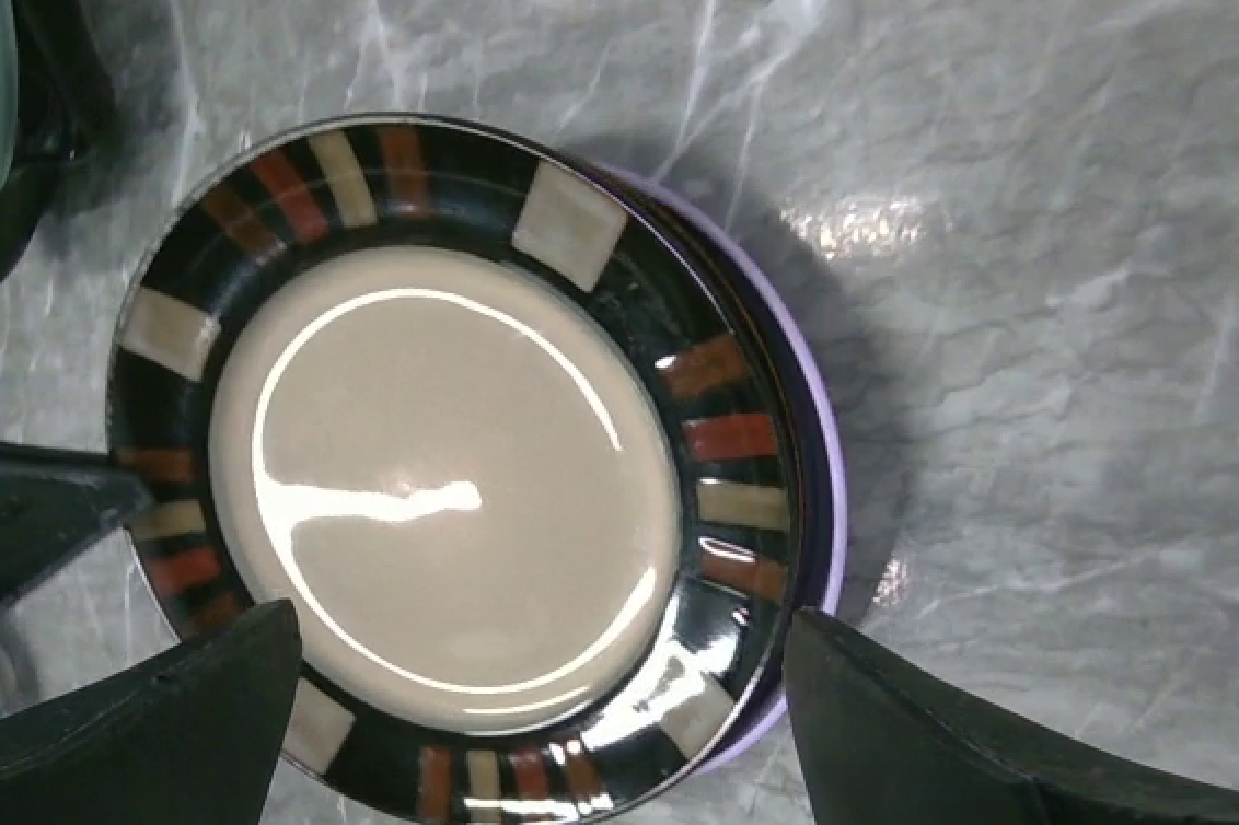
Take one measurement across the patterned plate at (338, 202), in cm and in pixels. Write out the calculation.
True size ~ 21.3 cm
Opposite edges: (201, 188), (707, 751)
Size in pixels = sqrt((707 - 201)**2 + (751 - 188)**2) = 757 px
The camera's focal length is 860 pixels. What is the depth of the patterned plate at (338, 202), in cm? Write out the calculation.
Depth = focal length * true size / size in pixels = 860 * 21.3 / 757 = 24.2 cm
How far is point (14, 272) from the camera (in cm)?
47.7
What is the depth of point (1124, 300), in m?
0.196
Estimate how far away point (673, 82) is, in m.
0.242
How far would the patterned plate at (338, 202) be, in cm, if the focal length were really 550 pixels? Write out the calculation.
Depth = focal length * true size / size in pixels = 550 * 21.3 / 757 = 15.5 cm
